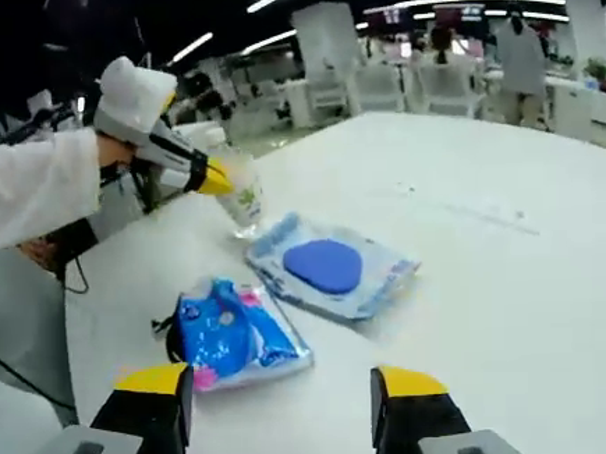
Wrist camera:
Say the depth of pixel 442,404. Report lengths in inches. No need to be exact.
3 in
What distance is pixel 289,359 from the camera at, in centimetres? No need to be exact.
23 cm
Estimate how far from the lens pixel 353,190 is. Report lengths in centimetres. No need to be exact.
55 cm
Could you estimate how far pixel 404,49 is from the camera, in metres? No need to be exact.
2.97 m
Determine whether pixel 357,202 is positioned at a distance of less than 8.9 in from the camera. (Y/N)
N
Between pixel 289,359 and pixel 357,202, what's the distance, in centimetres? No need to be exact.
32 cm
